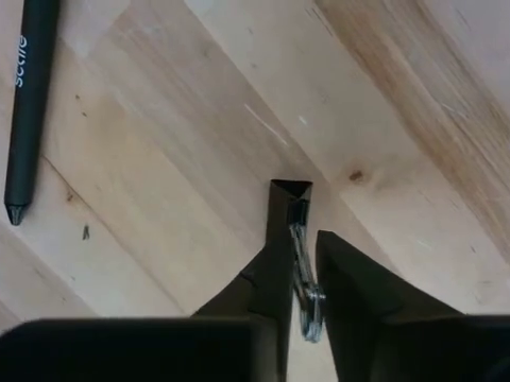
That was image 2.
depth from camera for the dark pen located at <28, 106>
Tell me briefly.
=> Looks like 13.4 centimetres.
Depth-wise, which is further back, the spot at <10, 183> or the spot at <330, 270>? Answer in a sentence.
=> The spot at <10, 183> lies farther out.
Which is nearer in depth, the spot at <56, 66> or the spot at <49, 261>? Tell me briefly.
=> Going with the spot at <56, 66>.
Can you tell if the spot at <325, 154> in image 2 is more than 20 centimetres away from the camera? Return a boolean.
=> False
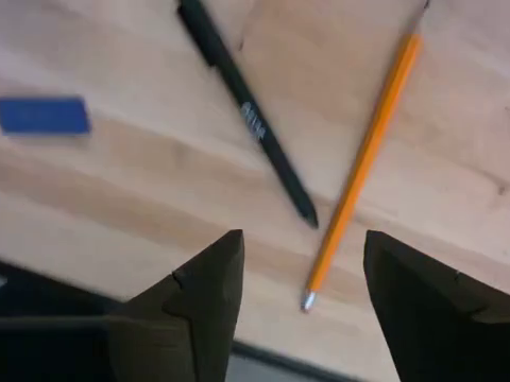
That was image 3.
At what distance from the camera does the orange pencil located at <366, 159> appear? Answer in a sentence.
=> The orange pencil located at <366, 159> sits about 17.8 centimetres away.
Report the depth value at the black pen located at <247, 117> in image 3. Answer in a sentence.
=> It's roughly 17.3 centimetres from the lens.
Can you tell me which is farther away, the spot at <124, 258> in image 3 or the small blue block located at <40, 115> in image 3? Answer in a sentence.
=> The spot at <124, 258> in image 3 is farther.
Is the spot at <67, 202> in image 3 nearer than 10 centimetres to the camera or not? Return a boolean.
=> False
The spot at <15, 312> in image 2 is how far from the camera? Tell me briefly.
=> 19.3 centimetres or so.
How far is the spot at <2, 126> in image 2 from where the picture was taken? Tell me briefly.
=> Roughly 15.1 centimetres from the viewpoint.
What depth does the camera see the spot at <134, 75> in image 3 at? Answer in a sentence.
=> It's roughly 18.2 centimetres from the lens.
